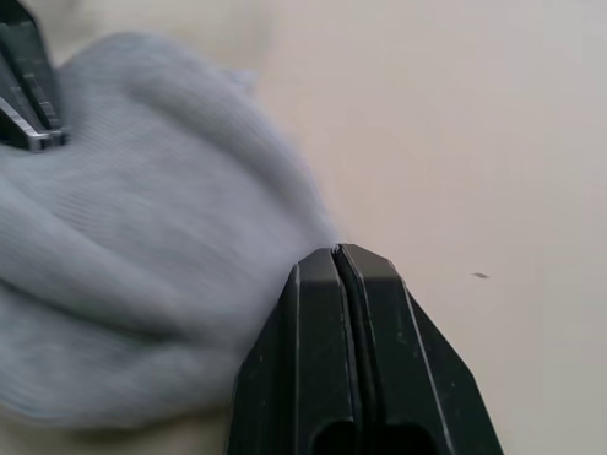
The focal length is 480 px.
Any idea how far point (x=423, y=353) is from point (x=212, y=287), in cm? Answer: approx. 3.9 cm
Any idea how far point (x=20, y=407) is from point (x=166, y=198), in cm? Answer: approx. 4.5 cm
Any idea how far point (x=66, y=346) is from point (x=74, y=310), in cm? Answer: approx. 0.6 cm
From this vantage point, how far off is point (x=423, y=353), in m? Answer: approx. 0.063 m
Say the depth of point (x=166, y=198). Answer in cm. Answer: approx. 9.9 cm
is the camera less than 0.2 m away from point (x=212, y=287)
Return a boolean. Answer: true
